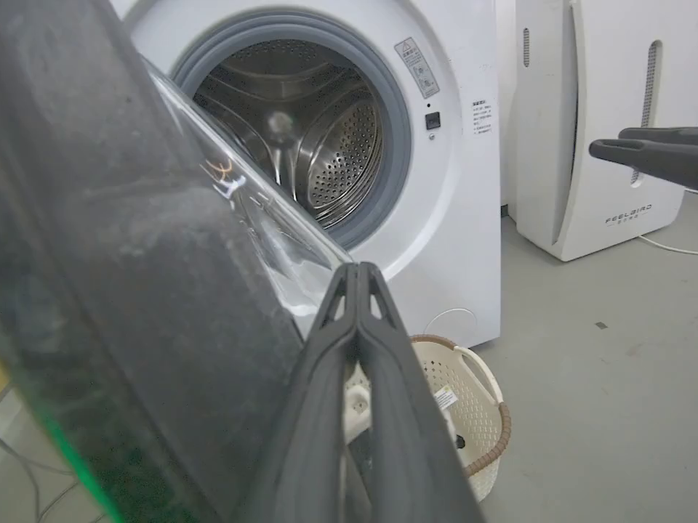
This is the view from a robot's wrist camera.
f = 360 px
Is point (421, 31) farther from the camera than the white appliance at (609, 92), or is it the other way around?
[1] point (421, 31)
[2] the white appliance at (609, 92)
2
